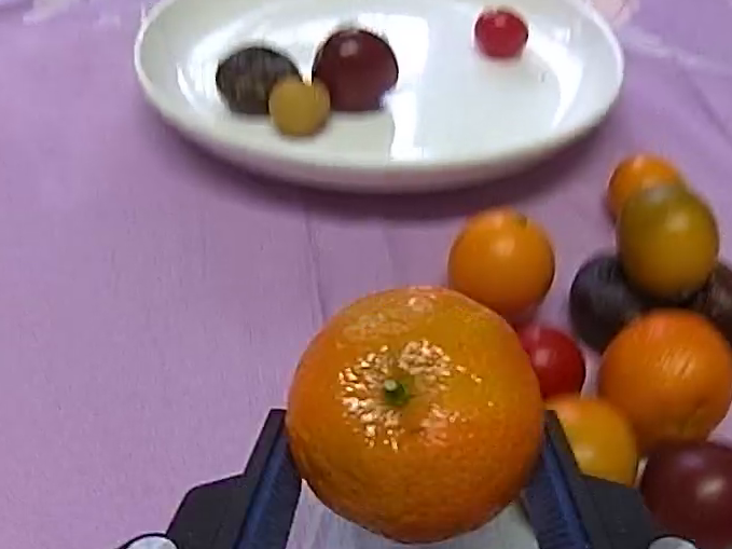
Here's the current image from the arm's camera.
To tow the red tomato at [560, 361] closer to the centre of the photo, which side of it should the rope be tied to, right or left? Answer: Left
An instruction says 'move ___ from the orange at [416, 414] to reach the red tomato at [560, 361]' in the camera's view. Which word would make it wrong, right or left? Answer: Left
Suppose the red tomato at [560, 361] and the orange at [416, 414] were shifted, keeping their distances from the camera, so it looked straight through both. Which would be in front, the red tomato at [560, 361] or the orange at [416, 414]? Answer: The orange
